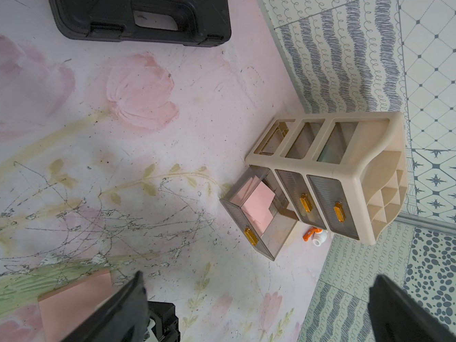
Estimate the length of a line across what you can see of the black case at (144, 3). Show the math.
Real span: about 22.7 cm
Opposite edges: (50, 3), (227, 3)
Span in pixels = 227 - 50 = 177 px
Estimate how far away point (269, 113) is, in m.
0.583
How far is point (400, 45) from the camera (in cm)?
47.5
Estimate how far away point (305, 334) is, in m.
0.869
